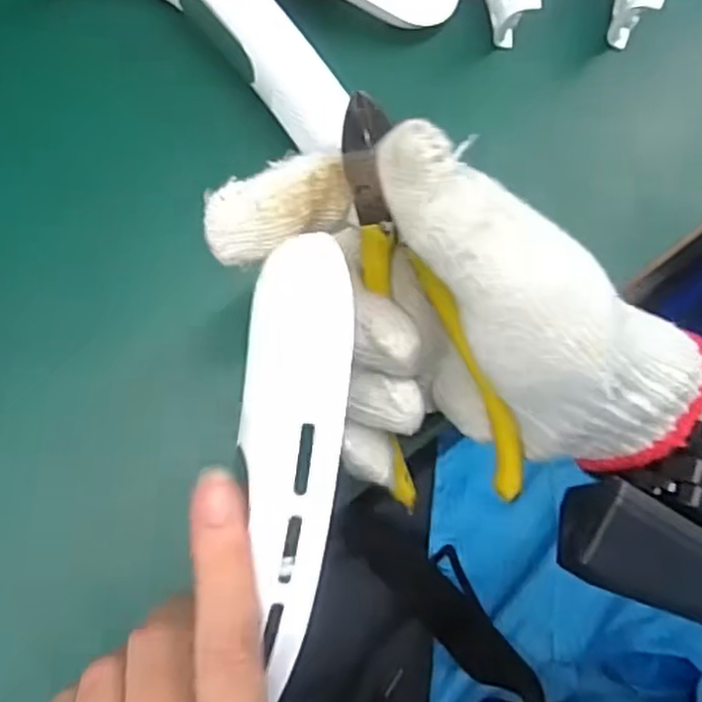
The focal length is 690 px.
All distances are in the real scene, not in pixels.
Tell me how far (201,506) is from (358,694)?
31.1 cm

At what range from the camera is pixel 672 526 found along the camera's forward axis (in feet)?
0.78

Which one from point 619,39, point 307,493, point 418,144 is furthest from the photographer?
point 619,39

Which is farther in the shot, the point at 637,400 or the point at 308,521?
the point at 637,400

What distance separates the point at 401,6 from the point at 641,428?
0.24m

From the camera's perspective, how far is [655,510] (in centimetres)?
23.9

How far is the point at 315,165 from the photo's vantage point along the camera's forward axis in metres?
0.21

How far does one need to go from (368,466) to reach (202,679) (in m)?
0.08

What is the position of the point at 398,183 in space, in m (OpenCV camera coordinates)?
(0.012, -0.045, 0.183)

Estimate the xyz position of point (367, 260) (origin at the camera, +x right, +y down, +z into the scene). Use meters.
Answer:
(0.005, -0.030, 0.229)

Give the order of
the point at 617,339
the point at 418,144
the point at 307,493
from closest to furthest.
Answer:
the point at 418,144 < the point at 307,493 < the point at 617,339

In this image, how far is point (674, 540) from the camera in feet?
0.78

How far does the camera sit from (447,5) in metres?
0.36

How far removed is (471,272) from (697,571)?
121 mm

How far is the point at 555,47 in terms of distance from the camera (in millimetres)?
372

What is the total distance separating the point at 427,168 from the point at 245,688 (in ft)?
0.49

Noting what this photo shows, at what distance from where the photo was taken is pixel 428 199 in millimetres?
185

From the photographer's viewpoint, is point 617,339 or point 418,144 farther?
point 617,339

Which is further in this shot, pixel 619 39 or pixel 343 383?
pixel 619 39

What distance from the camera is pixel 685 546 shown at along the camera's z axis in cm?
23.9

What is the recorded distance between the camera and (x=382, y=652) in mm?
482

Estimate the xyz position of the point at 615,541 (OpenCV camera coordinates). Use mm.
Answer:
(81, 57, 239)
